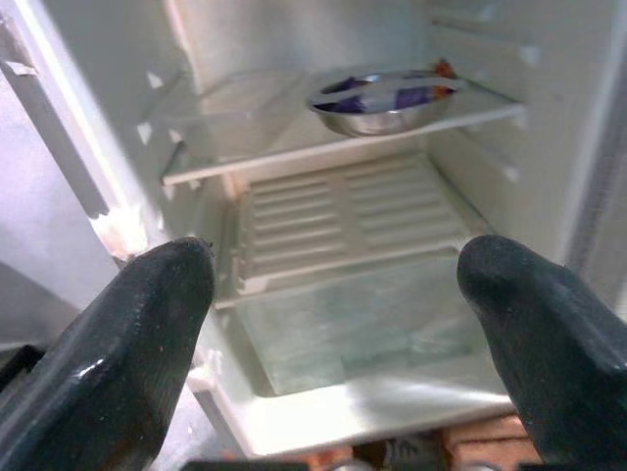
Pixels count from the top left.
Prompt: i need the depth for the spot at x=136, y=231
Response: 336 mm

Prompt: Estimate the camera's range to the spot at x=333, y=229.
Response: 552 mm

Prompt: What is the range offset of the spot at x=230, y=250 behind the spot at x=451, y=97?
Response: 186 mm

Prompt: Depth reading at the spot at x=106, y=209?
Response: 318 mm

